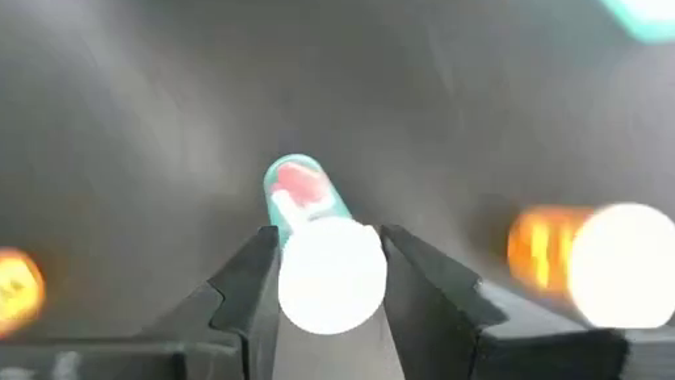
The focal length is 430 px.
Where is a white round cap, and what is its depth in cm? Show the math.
Pixel: (332, 274)
Edges: (332, 217), (332, 333)
Size in the image = 333 - 217 = 116 px
Real size ≈ 2.6 cm
Distance from the camera = focal length * real size / size in the image = 430 * 2.6 / 116 = 9.6 cm
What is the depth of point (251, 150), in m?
0.250
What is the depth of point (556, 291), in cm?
19.9
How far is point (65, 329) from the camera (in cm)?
24.8
